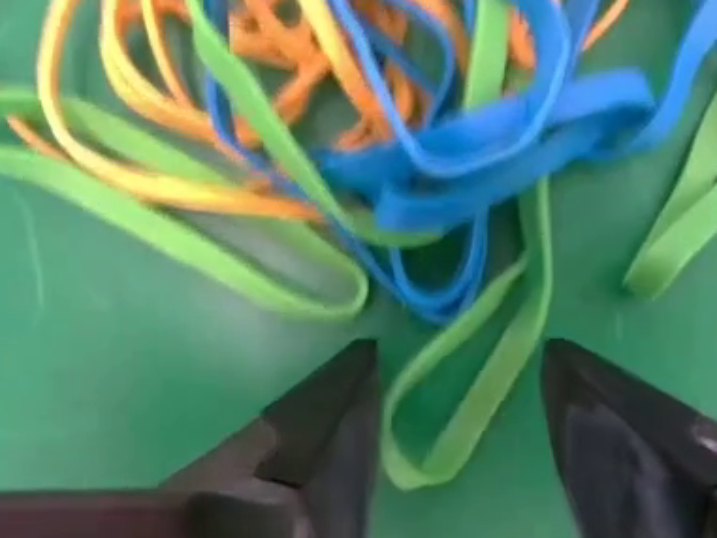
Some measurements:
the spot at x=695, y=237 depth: 10 centimetres
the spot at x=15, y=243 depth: 12 centimetres
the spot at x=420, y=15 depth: 10 centimetres
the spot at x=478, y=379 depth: 11 centimetres
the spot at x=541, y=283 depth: 11 centimetres
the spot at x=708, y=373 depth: 11 centimetres
